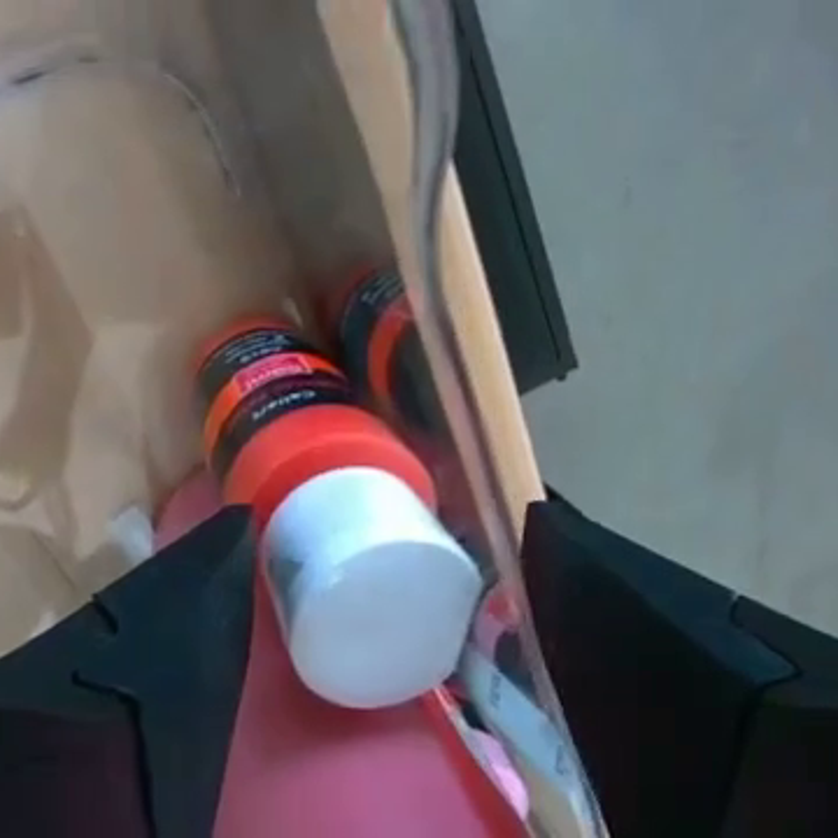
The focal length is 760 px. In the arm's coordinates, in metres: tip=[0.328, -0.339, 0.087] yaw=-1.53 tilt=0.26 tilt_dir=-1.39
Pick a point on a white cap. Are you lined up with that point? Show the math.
White cap: at (373, 573)
Going straight down, the gripper lands at: (409, 540)
Gap right in the image ≈ -0.009 m
Gap up in the image ≈ 0.002 m
Image right, in the arm's axes = (cos(yaw), sin(yaw)) = (cos(-1.53), sin(-1.53)) = (0.041, -0.999)
Image up, in the arm's axes = (-sin(yaw), cos(yaw)) = (0.999, 0.041)
Move = gap right · image right + gap up · image up = -0.009 · (0.041, -0.999) + 0.002 · (0.999, 0.041) = (0.002, 0.009) m
New position = tip + move = (0.328, -0.339) + (0.002, 0.009) = (0.330, -0.330) m
Distance to move = √(0.002² + 0.009²) = 0.009 m
Lined up (within 0.02 m)? 0.009 < 0.02, so yes
